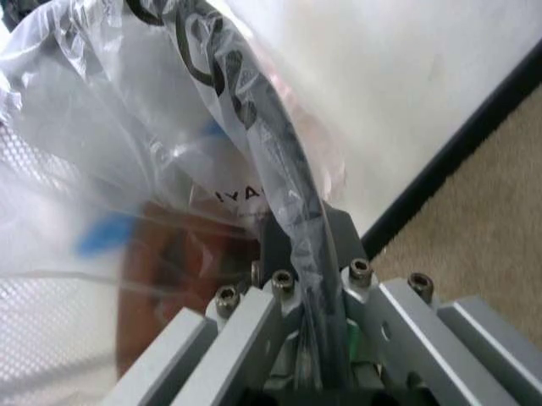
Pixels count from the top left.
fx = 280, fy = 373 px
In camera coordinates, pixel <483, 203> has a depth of 44.4cm.
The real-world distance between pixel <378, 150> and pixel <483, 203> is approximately 17.7cm.
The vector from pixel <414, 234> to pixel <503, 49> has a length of 26.0cm.
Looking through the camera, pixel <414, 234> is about 50.9cm away.
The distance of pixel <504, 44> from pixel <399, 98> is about 17.5cm.
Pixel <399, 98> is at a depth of 43.9cm.
